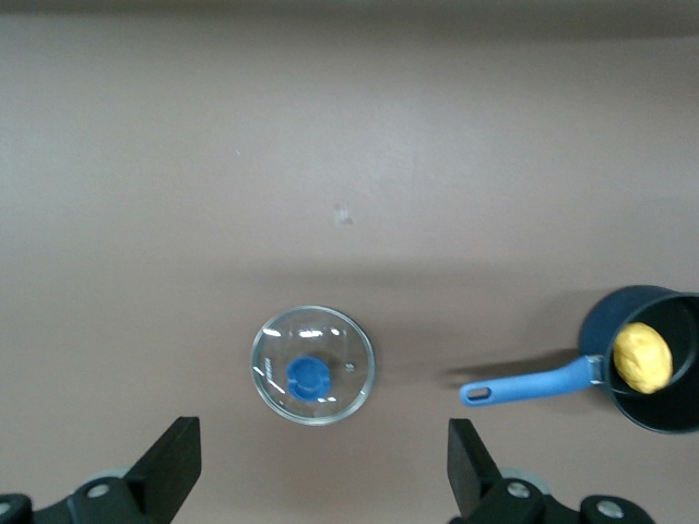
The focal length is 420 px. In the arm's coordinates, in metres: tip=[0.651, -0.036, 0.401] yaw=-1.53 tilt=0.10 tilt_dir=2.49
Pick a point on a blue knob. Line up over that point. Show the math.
Blue knob: pixel (307, 371)
Spot straight below the gripper: (364, 263)
Error right in the image ≈ -0.072 m
Error up in the image ≈ -0.130 m
Image right, in the arm's axes = (cos(yaw), sin(yaw)) = (cos(-1.53), sin(-1.53)) = (0.041, -0.999)
Image up, in the arm's axes = (-sin(yaw), cos(yaw)) = (0.999, 0.041)
Move = error right × image right + error up × image up = -0.072 × (0.041, -0.999) + (-0.130) × (0.999, 0.041) = (-0.133, 0.067) m
New position = tip + move = (0.651, -0.036) + (-0.133, 0.067) = (0.518, 0.031) m
Distance to move = √((-0.133)² + 0.067²) = 0.149 m
Lined up before moving (within 0.02 m)? 0.149 ≥ 0.02, so no
